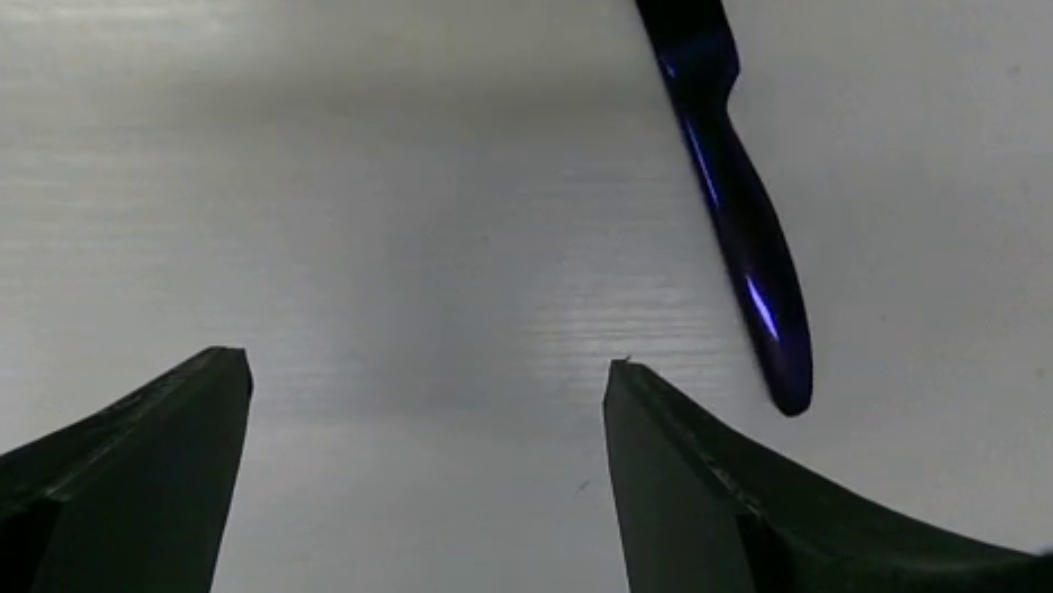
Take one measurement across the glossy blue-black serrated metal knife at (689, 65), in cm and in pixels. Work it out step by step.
True size ≈ 1.9 cm
Endpoints: (664, 74), (736, 49)
Size in pixels = √((736 − 664)² + (74 − 49)²) = 76 px
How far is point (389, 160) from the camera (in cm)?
21.4
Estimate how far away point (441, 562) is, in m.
0.256
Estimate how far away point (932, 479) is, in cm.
27.1
